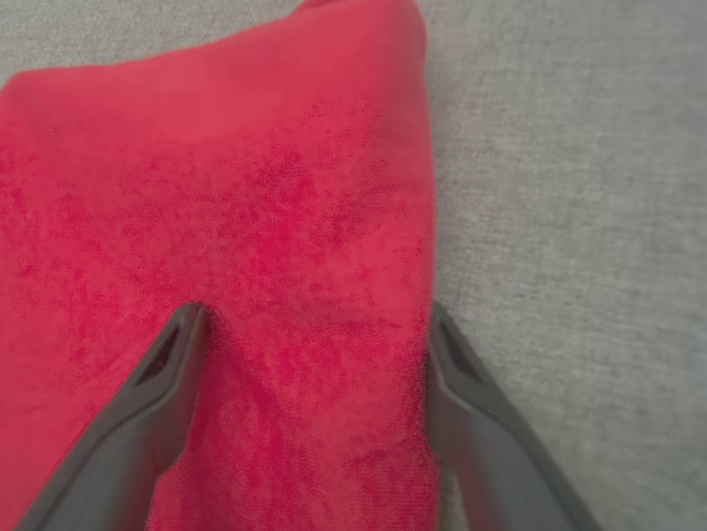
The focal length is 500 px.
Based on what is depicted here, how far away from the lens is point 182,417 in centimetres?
8.3

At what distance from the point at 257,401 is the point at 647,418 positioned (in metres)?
0.067

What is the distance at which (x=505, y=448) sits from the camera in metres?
0.073

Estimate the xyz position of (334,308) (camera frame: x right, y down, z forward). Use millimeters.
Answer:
(-4, 8, 96)

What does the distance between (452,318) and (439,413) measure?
19 millimetres

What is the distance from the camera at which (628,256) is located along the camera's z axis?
90 mm

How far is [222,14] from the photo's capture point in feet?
0.501

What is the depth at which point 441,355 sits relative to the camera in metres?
0.089

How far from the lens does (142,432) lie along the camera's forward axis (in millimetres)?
72

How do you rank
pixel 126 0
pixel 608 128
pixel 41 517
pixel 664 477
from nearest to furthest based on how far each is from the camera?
pixel 41 517
pixel 664 477
pixel 608 128
pixel 126 0

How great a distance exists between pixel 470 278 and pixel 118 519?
0.070m

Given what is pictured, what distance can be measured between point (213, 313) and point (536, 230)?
66mm

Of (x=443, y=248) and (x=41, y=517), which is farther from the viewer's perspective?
(x=443, y=248)

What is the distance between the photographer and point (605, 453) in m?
0.082

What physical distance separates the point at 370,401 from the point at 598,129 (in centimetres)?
6.7

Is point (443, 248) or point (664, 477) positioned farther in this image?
point (443, 248)

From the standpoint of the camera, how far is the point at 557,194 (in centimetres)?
9.7

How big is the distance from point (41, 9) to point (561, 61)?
0.690ft

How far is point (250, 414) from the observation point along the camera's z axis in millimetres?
97

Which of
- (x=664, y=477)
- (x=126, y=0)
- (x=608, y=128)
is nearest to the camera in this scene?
(x=664, y=477)

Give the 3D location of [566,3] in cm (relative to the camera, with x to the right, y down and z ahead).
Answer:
(4.6, -5.7, 11.3)

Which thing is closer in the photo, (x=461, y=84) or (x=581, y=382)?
(x=581, y=382)

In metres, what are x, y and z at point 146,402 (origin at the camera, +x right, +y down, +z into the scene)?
(-0.033, 0.022, 0.076)
